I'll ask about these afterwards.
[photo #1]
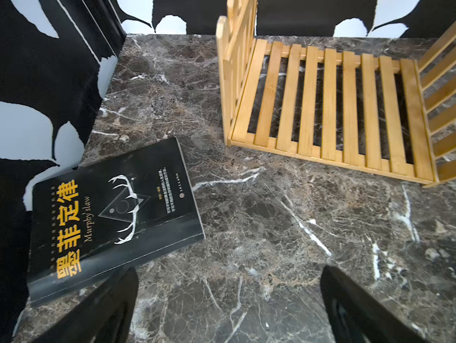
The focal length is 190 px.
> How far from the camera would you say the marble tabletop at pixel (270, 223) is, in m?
0.259 metres
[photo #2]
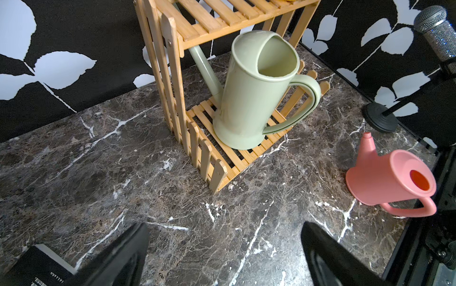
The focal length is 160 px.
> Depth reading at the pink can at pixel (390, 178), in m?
0.329 metres
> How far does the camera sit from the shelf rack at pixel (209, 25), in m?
0.182 metres
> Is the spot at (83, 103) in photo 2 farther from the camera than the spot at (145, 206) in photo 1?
Yep
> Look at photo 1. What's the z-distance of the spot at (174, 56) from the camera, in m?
0.376 metres
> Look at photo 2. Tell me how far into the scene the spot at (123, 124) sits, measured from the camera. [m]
0.416 metres
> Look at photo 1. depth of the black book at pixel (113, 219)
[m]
0.252 metres
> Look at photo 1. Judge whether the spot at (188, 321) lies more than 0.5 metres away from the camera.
Nope
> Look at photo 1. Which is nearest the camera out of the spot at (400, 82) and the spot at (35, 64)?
The spot at (35, 64)
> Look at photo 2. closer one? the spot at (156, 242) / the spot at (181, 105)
The spot at (181, 105)
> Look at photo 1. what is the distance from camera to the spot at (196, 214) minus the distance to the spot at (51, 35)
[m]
-0.039 metres
